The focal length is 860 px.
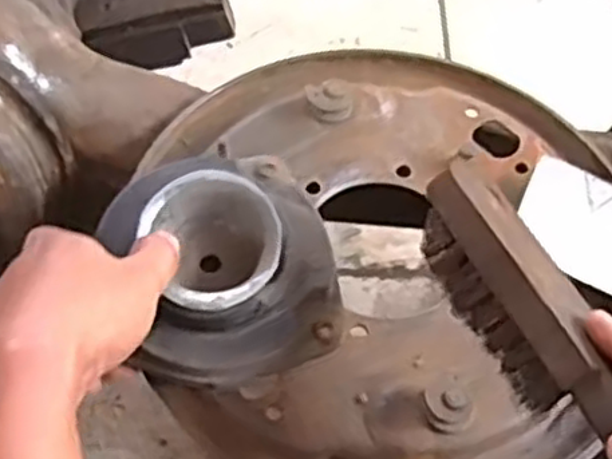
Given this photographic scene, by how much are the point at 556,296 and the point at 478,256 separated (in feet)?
0.123

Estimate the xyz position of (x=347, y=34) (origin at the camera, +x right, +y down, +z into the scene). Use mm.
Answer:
(46, -231, 1043)

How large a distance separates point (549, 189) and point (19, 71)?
32.5cm

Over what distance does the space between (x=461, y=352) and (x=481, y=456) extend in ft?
0.180

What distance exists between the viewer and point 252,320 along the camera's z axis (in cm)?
42.9

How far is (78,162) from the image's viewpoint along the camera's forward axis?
561 mm

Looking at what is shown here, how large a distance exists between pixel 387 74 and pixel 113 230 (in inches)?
9.18

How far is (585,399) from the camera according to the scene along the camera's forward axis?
0.365 metres

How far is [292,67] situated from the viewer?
0.575 m

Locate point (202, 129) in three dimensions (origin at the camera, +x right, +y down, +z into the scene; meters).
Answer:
(-0.067, -0.064, 0.550)

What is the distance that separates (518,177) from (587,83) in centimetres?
56.0

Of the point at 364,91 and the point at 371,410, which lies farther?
the point at 364,91

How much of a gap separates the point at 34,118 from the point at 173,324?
0.189 meters

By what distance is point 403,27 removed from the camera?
1.051 metres

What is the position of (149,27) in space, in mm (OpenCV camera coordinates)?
(-142, -180, 768)

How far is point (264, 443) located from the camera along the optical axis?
0.444 m

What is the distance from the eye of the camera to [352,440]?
44.3 centimetres

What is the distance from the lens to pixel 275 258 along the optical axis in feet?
1.431

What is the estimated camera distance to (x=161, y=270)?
1.311 ft
